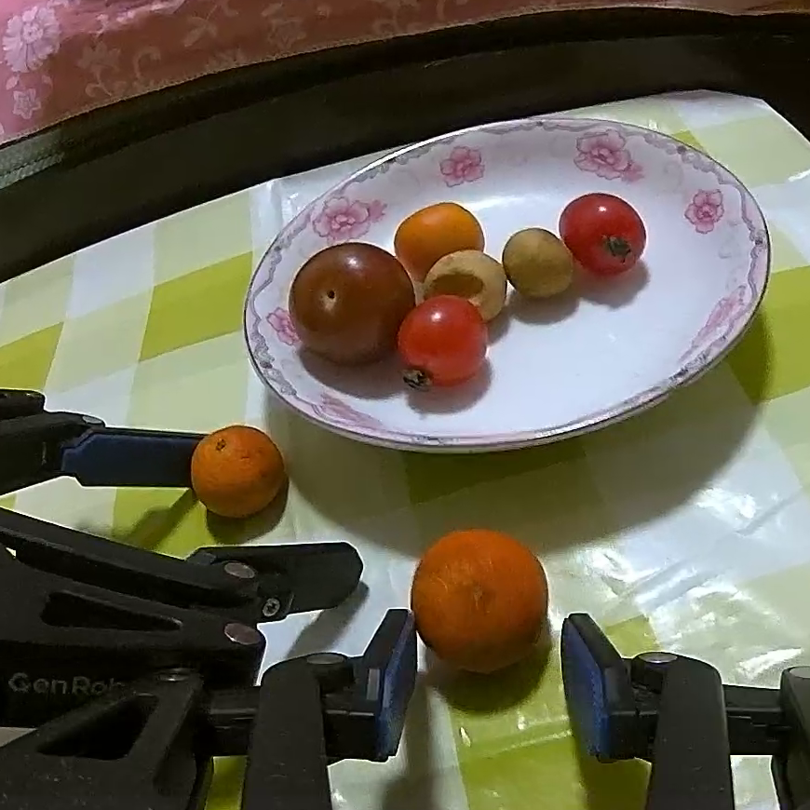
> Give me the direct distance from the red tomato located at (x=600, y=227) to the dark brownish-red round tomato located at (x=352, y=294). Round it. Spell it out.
nine centimetres
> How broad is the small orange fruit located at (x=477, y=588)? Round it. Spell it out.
three centimetres
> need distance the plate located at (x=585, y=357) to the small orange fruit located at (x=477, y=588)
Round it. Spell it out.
eleven centimetres
